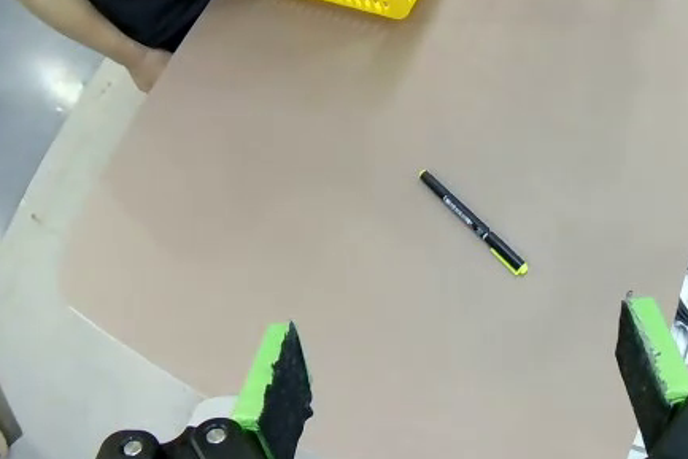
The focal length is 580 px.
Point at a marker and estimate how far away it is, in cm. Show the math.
Pixel: (455, 205)
Edge pixels: (421, 170), (524, 272)
Apparent size = sqrt((524 - 421)^2 + (272 - 170)^2) = 145 px
Physical size ≈ 13.4 cm
Depth = focal length * physical size / apparent size = 580 * 13.4 / 145 = 53.6 cm
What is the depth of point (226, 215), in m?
0.541
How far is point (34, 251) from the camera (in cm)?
147.3
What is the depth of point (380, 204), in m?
0.534
